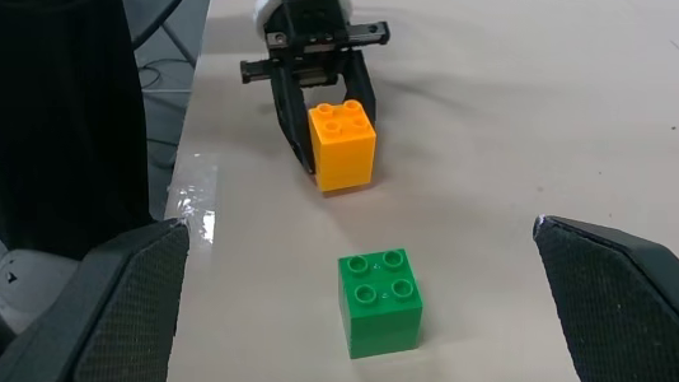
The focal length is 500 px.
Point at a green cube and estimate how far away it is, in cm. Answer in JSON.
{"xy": [379, 296], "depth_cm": 20.1}
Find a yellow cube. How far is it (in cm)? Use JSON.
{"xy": [342, 134], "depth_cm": 26.3}
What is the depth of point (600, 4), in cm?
43.5
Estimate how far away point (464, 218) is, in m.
0.269
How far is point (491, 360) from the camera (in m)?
0.213
